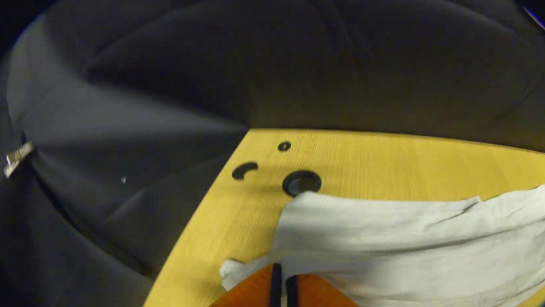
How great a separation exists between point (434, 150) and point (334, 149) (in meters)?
0.176

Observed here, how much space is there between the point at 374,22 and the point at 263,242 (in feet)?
0.982

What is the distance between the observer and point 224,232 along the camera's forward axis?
24.2 centimetres

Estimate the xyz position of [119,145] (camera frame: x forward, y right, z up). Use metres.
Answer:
(0.350, -0.318, 0.027)

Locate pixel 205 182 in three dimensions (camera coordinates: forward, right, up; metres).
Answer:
(0.463, -0.155, -0.075)

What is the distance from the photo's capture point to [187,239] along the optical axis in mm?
242

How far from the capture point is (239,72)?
266mm

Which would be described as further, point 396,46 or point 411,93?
point 411,93

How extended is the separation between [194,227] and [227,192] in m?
0.077

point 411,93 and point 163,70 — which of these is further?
point 163,70

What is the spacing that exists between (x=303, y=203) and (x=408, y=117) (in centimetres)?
21.0

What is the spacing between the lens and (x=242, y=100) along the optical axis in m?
0.321

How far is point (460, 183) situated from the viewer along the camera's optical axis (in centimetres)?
21.0

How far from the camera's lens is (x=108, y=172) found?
0.359 m

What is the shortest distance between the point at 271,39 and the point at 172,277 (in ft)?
1.131

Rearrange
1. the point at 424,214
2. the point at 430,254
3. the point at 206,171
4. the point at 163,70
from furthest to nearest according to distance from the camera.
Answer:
1. the point at 206,171
2. the point at 163,70
3. the point at 424,214
4. the point at 430,254

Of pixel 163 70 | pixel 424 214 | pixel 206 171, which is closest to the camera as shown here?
pixel 424 214

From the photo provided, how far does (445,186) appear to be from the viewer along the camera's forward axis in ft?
0.710

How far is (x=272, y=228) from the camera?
9.24 inches

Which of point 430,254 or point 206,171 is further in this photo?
point 206,171

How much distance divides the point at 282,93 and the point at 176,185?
0.332 meters

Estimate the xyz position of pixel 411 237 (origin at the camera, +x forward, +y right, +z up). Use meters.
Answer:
(0.175, 0.152, -0.101)

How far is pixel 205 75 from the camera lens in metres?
0.278
